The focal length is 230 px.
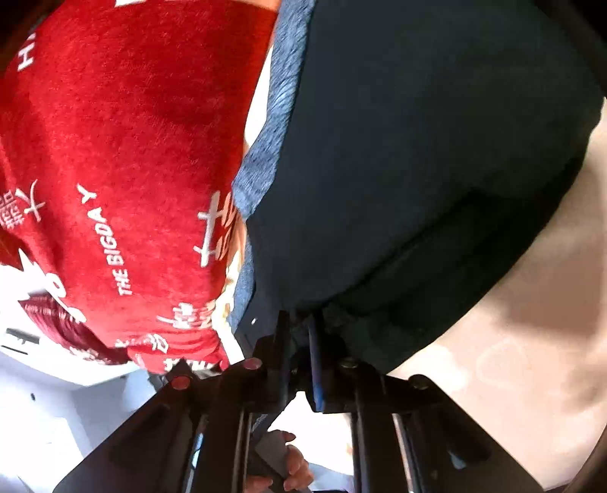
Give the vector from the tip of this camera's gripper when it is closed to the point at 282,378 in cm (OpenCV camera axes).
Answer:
(-0.8, 0.8, -4.9)

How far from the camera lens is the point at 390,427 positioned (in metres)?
0.051

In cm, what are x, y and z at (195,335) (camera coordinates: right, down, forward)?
(-32.9, 23.8, 65.3)

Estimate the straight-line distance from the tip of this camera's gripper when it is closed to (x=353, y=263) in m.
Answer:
0.045

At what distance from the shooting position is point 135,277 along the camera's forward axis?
385mm

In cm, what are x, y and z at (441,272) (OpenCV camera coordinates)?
(7.8, 0.8, 11.5)

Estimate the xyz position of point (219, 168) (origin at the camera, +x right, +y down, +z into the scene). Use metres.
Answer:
(-0.095, -0.104, 0.250)

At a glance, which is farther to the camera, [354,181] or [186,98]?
[186,98]

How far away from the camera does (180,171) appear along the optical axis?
0.767 feet

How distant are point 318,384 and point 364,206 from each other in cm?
9.6

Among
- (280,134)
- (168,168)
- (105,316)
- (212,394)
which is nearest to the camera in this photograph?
(212,394)

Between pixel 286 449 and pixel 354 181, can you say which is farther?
pixel 286 449

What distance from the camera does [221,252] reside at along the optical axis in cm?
37.4

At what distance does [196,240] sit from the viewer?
12.92 inches

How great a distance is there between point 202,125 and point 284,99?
10.4 centimetres

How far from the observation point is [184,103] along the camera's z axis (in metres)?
0.169

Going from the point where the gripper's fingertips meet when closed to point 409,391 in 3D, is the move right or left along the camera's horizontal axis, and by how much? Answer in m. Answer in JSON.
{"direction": "right", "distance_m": 0.037}

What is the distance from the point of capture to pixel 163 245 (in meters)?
0.324

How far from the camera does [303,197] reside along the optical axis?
0.156 meters

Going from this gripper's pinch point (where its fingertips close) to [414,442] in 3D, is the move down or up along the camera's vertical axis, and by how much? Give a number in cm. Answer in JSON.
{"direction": "down", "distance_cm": 1.9}

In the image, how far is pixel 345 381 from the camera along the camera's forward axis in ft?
0.256

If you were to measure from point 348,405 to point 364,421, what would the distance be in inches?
0.58

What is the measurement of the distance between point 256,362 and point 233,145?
23.2cm

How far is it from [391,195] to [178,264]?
361 mm

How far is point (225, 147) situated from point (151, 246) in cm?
20.8

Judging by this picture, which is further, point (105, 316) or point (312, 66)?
point (105, 316)

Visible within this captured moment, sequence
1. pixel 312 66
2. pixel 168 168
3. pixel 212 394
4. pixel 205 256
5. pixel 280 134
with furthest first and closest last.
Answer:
1. pixel 205 256
2. pixel 168 168
3. pixel 280 134
4. pixel 312 66
5. pixel 212 394
